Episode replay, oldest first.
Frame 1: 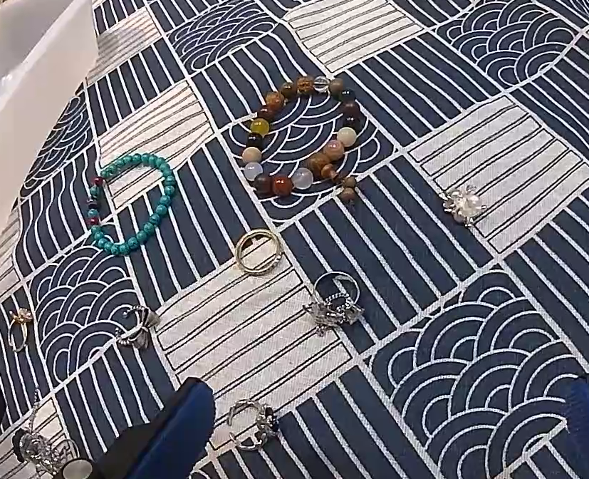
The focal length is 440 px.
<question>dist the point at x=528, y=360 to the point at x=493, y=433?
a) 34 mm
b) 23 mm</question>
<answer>a)</answer>
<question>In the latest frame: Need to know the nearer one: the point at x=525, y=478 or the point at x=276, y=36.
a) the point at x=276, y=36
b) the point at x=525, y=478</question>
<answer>b)</answer>
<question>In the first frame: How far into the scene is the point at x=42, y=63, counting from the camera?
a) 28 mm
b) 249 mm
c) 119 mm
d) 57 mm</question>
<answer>b)</answer>
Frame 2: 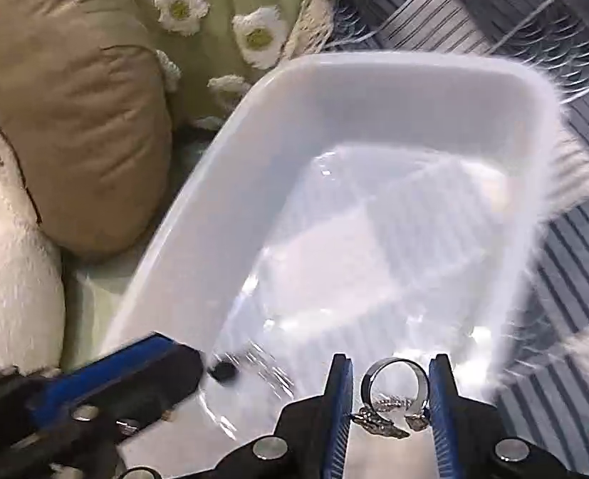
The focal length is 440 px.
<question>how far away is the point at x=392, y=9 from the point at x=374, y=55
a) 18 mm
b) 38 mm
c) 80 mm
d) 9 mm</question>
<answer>c)</answer>
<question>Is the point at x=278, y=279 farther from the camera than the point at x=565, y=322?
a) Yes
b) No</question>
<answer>a)</answer>
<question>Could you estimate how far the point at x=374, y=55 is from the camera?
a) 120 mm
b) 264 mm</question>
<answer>b)</answer>
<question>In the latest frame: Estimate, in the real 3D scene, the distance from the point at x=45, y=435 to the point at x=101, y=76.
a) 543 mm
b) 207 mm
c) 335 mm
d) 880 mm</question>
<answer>b)</answer>
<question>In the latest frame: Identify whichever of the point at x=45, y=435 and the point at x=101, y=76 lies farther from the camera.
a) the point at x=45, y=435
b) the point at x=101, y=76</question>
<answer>b)</answer>
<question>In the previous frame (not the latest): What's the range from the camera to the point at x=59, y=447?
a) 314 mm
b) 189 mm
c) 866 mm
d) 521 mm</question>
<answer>b)</answer>
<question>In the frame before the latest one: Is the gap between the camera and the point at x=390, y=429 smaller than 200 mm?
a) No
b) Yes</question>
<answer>b)</answer>
